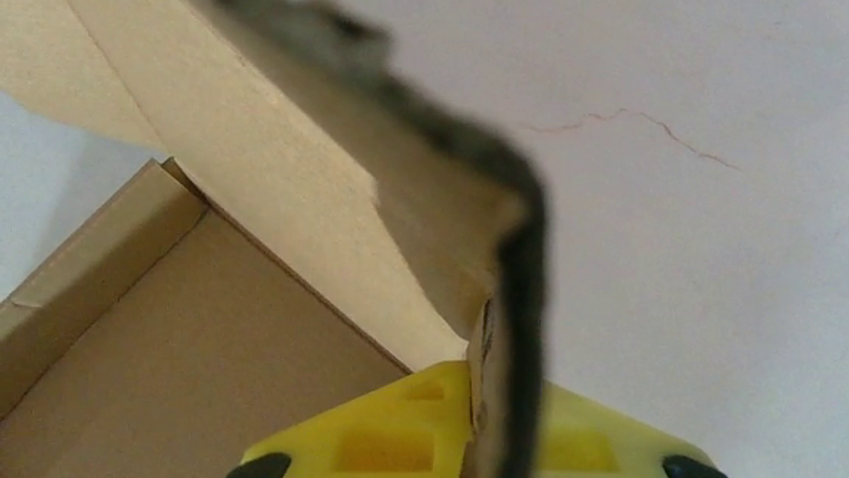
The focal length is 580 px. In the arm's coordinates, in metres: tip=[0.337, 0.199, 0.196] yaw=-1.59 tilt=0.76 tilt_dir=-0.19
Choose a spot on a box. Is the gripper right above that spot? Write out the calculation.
Box: pixel (174, 309)
Spot straight below the gripper: (412, 363)
Error right in the picture ~ -0.109 m
Error up in the picture ~ 0.022 m
Picture right, in the arm's axes = (cos(yaw), sin(yaw)) = (cos(-1.59), sin(-1.59)) = (-0.019, -1.000)
Picture up, in the arm's axes = (-sin(yaw), cos(yaw)) = (1.000, -0.019)
Move = error right * picture right + error up * picture up = -0.109 * (-0.019, -1.000) + 0.022 * (1.000, -0.019) = (0.024, 0.109) m
Goal = tip + move = (0.337, 0.199) + (0.024, 0.109) = (0.361, 0.308) m
Length of the move = sqrt(0.024**2 + 0.109**2) = 0.112 m
Lined up (within 0.02 m)? 0.112 >= 0.02, so no
